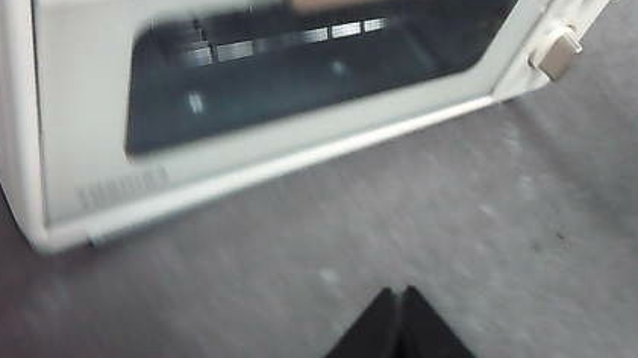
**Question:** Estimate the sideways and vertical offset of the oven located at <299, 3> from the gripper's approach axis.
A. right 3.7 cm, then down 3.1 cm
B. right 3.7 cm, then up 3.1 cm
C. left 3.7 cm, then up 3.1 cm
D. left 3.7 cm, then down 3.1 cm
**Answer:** C. left 3.7 cm, then up 3.1 cm

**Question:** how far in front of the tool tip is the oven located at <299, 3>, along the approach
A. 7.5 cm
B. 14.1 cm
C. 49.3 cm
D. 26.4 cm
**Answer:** B. 14.1 cm

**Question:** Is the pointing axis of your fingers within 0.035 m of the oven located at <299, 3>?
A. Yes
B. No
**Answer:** B. No

